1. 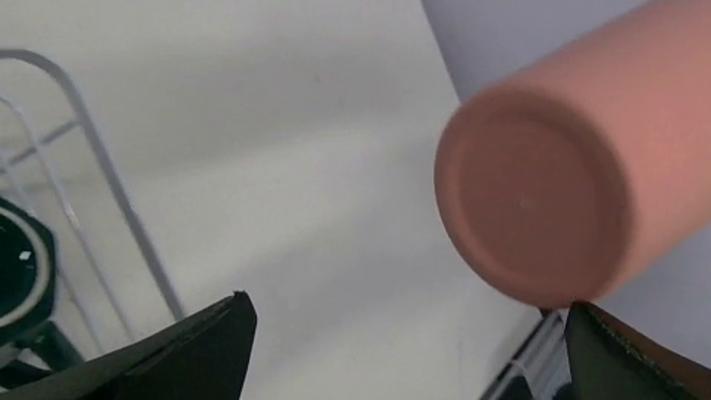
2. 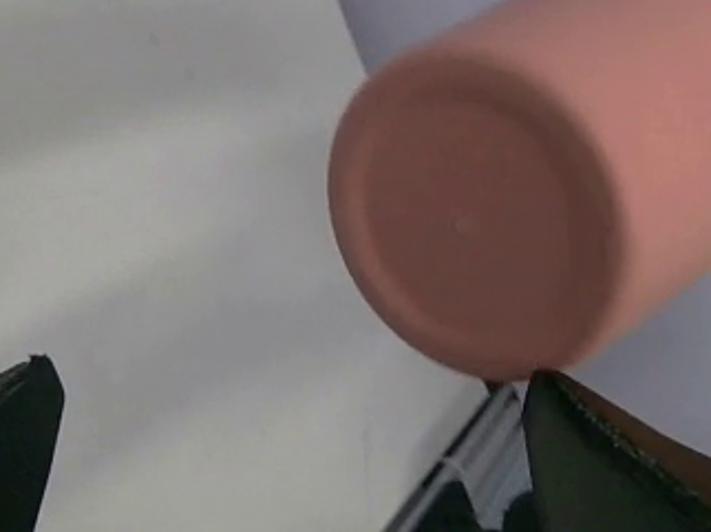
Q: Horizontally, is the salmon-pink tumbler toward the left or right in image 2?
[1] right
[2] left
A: [1]
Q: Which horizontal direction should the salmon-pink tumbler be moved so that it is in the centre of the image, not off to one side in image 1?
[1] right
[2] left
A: [2]
